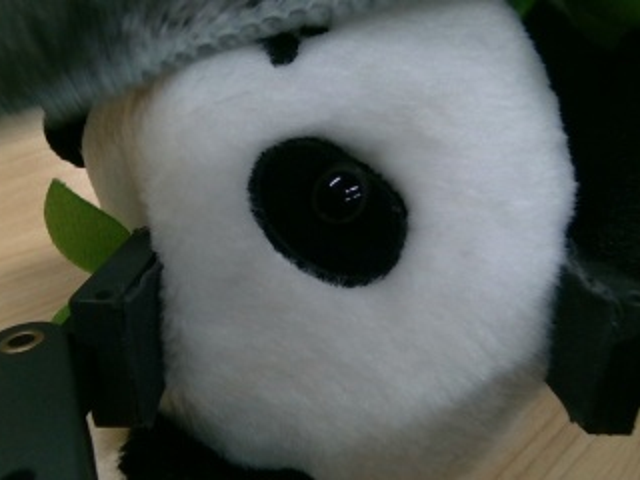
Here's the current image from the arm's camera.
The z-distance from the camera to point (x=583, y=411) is 0.067 metres.
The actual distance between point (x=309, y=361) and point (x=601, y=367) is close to 0.042 metres.
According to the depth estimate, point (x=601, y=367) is 0.063 metres from the camera.
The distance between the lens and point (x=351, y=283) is 0.068 metres.
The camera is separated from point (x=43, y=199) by 0.176 metres.
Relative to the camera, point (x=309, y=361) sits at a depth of 0.068 metres.
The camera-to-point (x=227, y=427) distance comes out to 0.071 metres.
